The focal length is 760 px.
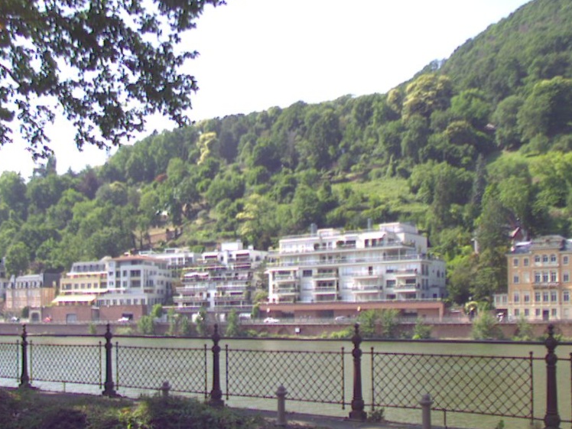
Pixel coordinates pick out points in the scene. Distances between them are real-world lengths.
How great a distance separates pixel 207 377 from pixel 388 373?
3105 millimetres

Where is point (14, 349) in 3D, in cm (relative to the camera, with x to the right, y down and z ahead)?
(-554, 267, 1487)

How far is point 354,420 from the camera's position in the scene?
10.3m

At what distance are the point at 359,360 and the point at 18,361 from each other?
776cm

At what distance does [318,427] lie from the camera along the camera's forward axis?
9988 millimetres

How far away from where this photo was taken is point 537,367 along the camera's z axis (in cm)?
925

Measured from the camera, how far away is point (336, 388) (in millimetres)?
10675

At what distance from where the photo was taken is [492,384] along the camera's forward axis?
31.2 ft

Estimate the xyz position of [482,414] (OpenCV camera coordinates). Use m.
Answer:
(2.36, 2.37, 9.50)

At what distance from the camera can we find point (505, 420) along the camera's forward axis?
956 cm

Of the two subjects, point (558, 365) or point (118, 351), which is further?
point (118, 351)

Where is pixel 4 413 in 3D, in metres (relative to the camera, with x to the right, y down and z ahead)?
(-3.28, 2.23, 8.38)

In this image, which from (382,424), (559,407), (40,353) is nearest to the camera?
(559,407)

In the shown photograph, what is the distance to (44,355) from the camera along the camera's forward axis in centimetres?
1409

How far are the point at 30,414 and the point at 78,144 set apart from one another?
1314cm

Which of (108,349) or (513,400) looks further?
(108,349)

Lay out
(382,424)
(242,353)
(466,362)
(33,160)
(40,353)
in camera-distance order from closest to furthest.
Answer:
1. (466,362)
2. (382,424)
3. (242,353)
4. (40,353)
5. (33,160)

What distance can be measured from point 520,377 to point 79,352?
307 inches

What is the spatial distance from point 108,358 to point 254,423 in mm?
4033

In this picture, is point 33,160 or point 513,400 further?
point 33,160

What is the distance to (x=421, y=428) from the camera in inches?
390

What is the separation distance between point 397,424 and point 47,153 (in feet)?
46.8

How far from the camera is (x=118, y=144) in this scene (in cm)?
2012
